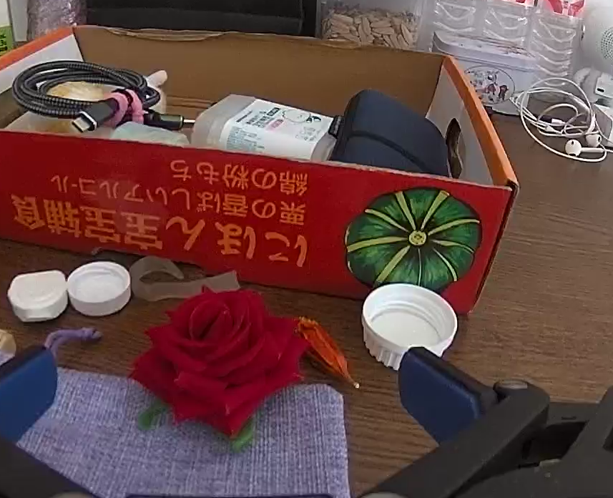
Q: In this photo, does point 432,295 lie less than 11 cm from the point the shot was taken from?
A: no
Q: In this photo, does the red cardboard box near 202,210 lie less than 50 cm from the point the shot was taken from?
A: yes
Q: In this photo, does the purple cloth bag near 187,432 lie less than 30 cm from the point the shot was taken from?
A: yes
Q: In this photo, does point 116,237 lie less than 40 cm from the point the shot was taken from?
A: yes
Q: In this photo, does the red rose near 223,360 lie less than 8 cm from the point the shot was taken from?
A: no
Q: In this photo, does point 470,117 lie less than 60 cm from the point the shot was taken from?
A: yes
